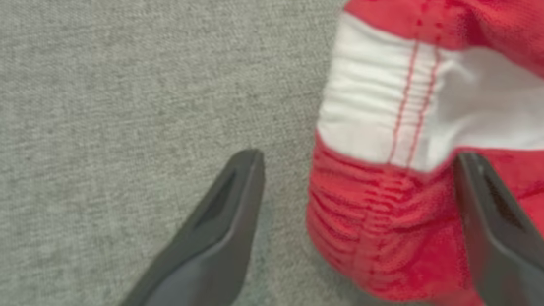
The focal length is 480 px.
What's the range from the camera to point [238, 250]?
Answer:
About 8.6 centimetres.
Which has the lower depth value, point [34, 298] or point [0, 34]?
Answer:
Point [34, 298].
Find the distance between point [28, 122] and the camera.
Answer:
About 12.8 centimetres.
How far back from the lens is point [181, 106]?
Answer:
About 13.1 centimetres.
Depth to point [161, 170], please.
Answer:
About 12.3 centimetres.
